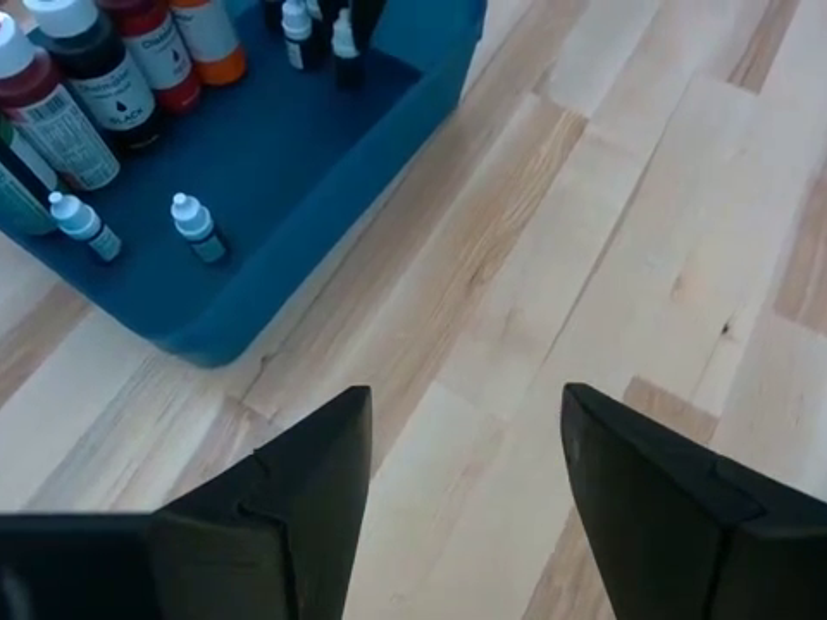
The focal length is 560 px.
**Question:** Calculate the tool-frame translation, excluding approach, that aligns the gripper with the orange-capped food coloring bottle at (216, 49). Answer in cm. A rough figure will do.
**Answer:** left by 13 centimeters and up by 9 centimeters

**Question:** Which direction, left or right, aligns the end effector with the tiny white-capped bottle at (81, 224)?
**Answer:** left

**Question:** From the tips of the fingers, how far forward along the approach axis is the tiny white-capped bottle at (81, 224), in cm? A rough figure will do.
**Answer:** 18 centimeters

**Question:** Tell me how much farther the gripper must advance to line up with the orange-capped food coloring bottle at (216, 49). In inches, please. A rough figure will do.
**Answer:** 11 inches

